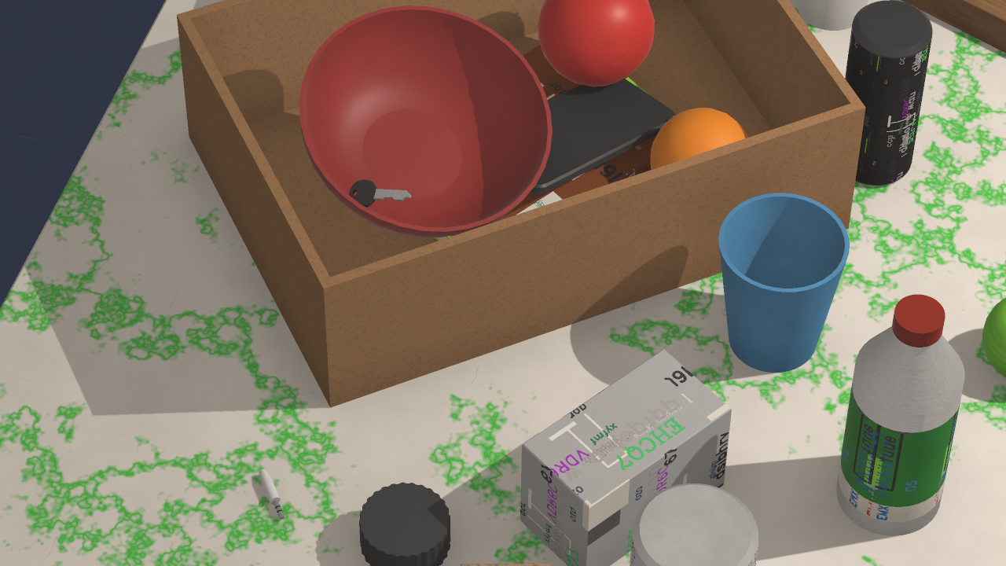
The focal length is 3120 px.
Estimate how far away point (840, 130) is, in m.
2.035
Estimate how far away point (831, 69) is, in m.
2.051
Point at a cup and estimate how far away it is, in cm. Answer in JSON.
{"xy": [782, 259], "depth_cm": 204.6}
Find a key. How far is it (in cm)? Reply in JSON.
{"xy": [374, 193], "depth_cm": 201.7}
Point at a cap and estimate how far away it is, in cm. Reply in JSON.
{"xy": [405, 527], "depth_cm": 192.8}
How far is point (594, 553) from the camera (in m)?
1.914
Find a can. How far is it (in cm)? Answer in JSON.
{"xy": [888, 85], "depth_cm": 206.5}
